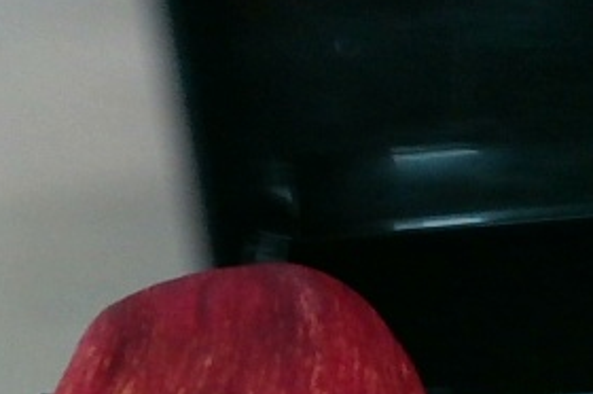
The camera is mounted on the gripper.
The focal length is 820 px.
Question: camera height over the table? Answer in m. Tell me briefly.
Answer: It's 0.310m up.

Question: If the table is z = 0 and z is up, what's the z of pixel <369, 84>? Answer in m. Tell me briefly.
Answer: It's 0.000m up.

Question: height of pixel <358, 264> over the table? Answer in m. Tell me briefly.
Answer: Its height is 0.017m.

